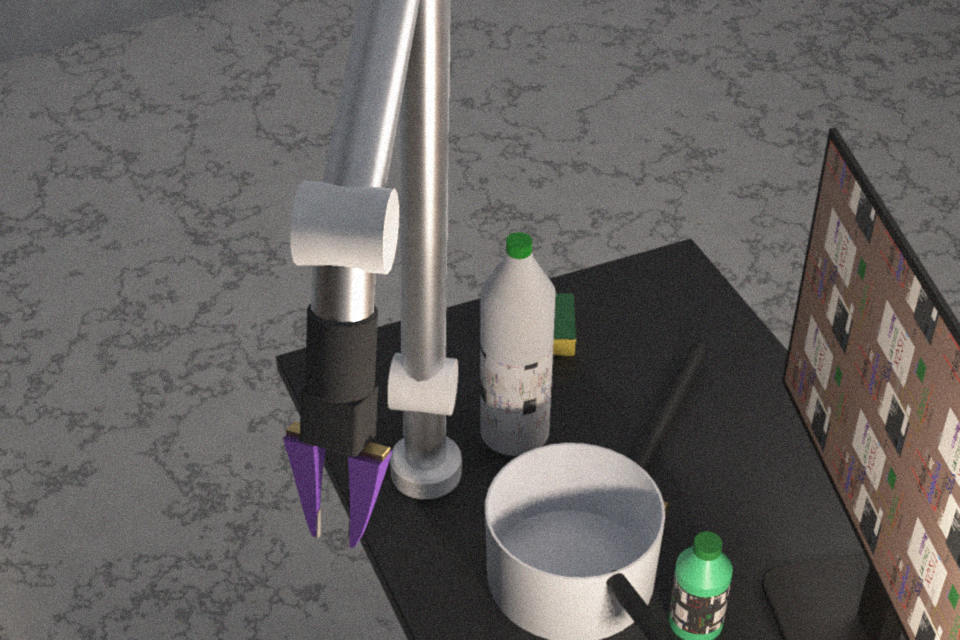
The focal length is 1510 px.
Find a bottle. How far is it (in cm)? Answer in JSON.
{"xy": [700, 589], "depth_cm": 162.7}
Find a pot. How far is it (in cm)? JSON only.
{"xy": [574, 536], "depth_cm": 179.6}
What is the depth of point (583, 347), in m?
2.049
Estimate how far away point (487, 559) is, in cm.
172.4
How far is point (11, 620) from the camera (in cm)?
264.6
